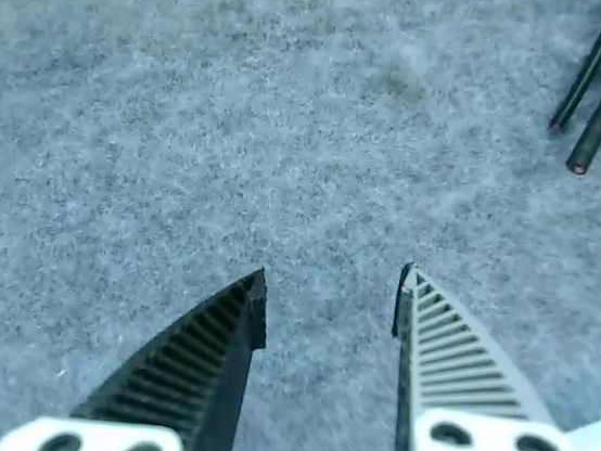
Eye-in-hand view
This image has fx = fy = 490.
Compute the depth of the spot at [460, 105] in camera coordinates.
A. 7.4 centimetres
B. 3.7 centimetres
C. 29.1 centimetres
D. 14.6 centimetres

D

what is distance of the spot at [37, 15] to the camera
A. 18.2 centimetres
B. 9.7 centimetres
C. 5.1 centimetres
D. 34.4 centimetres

A

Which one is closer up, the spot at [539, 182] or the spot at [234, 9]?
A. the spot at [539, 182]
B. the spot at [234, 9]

A

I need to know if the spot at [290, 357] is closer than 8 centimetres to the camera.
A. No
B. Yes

A

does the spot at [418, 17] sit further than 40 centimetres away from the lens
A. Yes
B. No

B

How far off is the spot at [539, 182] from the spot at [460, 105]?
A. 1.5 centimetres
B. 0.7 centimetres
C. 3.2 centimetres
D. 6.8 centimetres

C

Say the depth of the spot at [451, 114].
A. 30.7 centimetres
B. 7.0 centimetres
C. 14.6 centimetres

C

